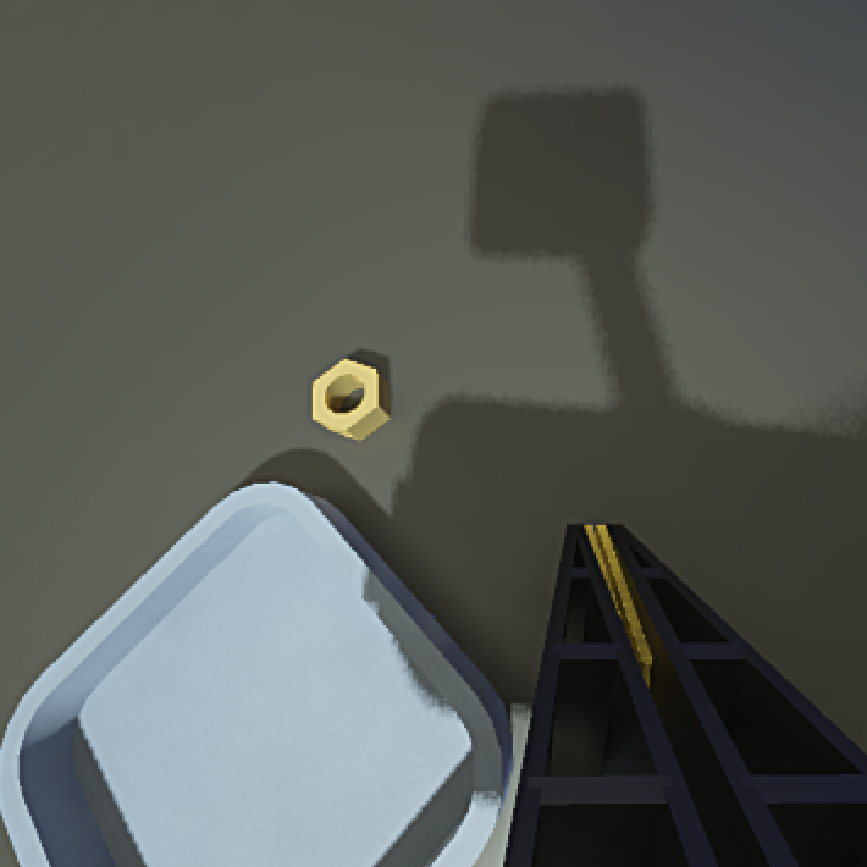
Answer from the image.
How far to go forward till I'm level with the nut at (340,389)? (in cm)
4.9
Which way, up or down in the wrist camera picture, should the jaws move so they point straight at the tray at (260,714)?
down
If you want to line up with the tray at (260,714), is it a left or a right move?
left
How far is the spot at pixel (186,291) from the end of the gripper fingers? (in cm)
16.7
Determine the vertical component, in the gripper camera image, of the nut at (340,389)'s offset from the gripper's pointing line. (in cm) Positive means up.
2.0
The gripper must shift which way to line up with the nut at (340,389), left or right?
left
